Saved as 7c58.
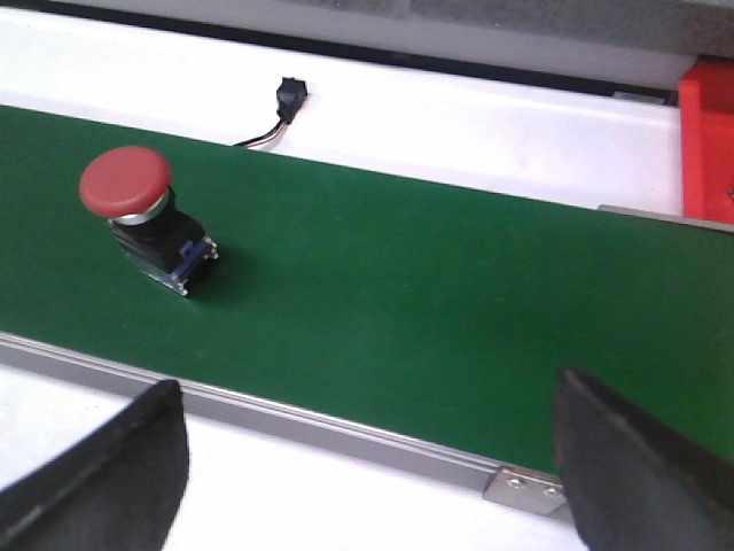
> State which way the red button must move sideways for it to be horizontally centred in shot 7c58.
Right
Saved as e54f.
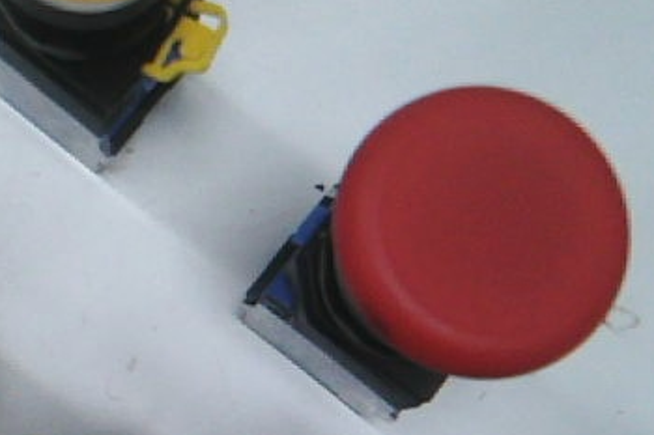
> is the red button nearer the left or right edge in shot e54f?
Right
